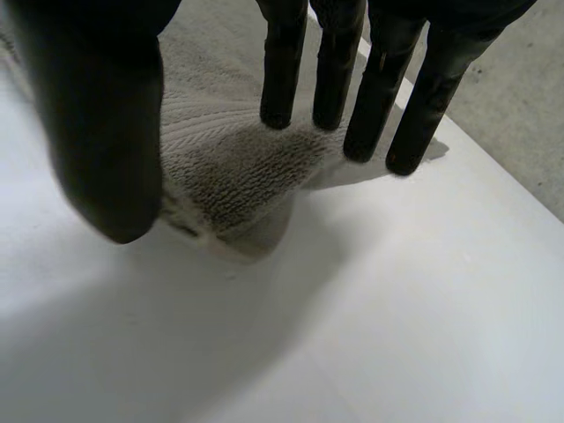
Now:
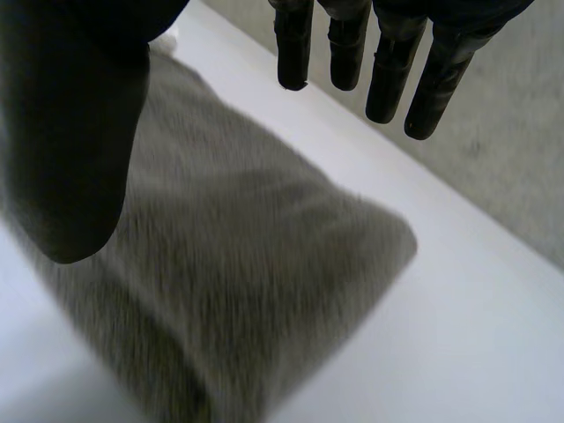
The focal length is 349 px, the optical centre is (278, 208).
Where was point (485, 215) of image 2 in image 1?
[475, 144]
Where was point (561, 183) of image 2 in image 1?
[559, 112]
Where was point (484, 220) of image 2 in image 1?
[473, 148]
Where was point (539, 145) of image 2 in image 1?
[543, 70]
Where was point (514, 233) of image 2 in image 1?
[502, 165]
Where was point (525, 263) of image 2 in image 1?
[505, 191]
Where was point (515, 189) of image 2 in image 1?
[510, 118]
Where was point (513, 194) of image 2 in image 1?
[507, 123]
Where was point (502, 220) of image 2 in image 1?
[493, 151]
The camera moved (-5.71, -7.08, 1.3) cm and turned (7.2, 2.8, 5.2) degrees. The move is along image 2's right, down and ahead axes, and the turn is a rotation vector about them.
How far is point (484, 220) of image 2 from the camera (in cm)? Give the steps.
In image 1: (473, 148)
Lens distortion: small
With the camera's turn undone = (473, 148) rotated by (-7.2, -2.8, -5.2) degrees = (444, 177)
Disparity in y = 177 - 220 = -43 px
Pixels from centre = 177 - 208 = -31 px
Depth = (focal length * move down - pixels from centre * move ahead) / disparity = (349 * (-7.08) - (-31) * 1.3) / (-43) = (-2470.92 - (-40.3)) / (-43) = -2430.62 / (-43) = 56.5 cm
